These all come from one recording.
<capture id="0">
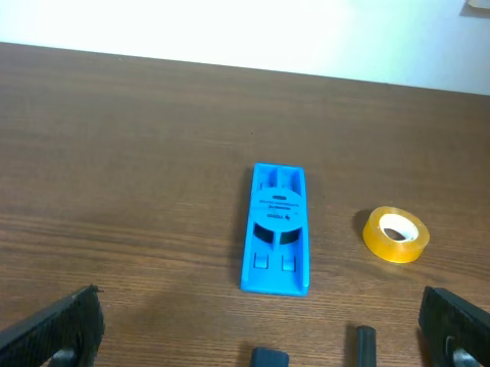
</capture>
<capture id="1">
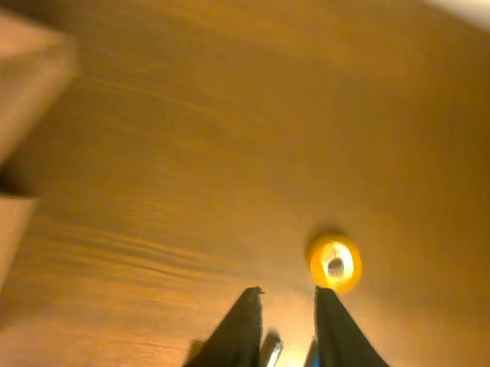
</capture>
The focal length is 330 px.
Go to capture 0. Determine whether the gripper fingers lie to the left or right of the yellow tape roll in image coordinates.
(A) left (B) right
(A)
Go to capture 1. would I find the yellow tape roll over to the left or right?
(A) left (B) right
(B)
